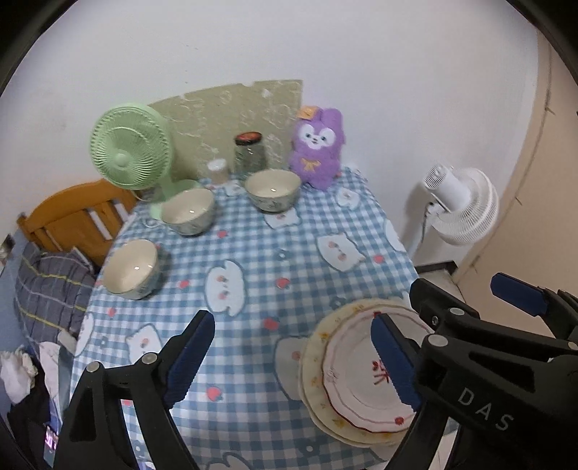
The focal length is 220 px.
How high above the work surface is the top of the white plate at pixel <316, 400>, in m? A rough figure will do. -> About 0.05 m.
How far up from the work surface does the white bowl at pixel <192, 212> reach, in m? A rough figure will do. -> About 0.07 m.
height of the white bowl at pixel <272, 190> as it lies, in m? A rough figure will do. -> About 0.07 m.
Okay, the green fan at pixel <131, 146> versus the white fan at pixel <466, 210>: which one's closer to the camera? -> The green fan.
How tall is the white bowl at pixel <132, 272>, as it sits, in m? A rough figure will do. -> About 0.07 m.
